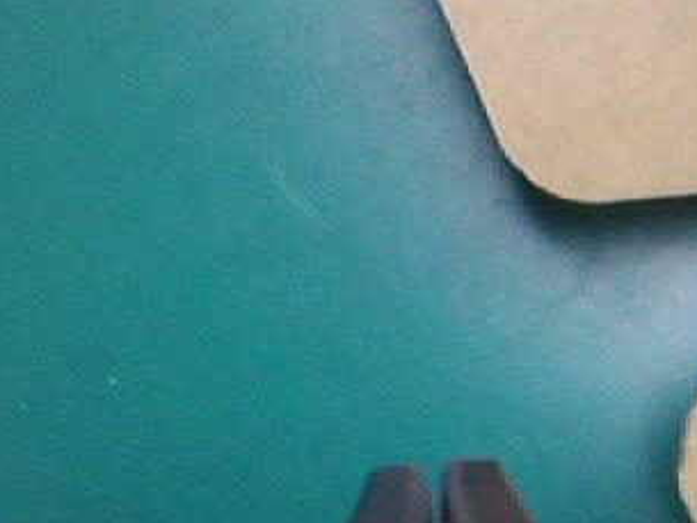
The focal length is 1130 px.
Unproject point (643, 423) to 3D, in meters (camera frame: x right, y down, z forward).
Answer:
(0.061, 0.034, 0.231)

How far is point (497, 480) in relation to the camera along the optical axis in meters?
0.111

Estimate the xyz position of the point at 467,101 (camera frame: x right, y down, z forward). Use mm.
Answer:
(26, -35, 246)

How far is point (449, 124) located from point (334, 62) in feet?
0.097

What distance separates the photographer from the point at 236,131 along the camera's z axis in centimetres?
25.7

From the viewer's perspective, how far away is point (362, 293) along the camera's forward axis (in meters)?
0.247

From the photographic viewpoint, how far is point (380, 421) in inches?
9.56

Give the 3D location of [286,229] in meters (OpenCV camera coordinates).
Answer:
(-0.014, -0.007, 0.252)

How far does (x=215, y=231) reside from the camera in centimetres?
25.5

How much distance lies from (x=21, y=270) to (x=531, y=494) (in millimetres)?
125

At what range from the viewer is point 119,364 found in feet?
0.842

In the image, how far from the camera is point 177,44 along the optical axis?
0.858 feet

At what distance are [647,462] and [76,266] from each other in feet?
0.437

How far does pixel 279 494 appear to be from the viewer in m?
0.246

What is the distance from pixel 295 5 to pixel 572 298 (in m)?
0.091

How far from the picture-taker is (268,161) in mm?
255

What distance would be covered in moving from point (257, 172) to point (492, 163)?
53mm
